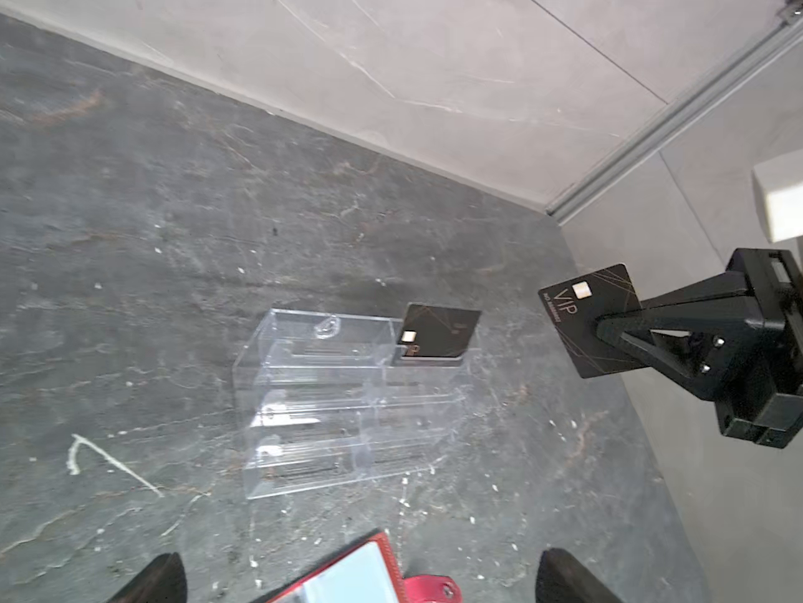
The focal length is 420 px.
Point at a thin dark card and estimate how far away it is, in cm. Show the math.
Location: (437, 329)
Opposite edges: (436, 357), (441, 307)
Apparent size = sqrt((441 - 436)**2 + (357 - 307)**2) = 50 px
Actual size ~ 4.4 cm
Depth = focal length * actual size / apparent size = 420 * 4.4 / 50 = 37.0 cm
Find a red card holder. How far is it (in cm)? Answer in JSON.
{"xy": [424, 589], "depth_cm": 36.0}
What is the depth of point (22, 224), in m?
0.317
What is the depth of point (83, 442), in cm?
28.2
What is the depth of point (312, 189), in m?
0.496
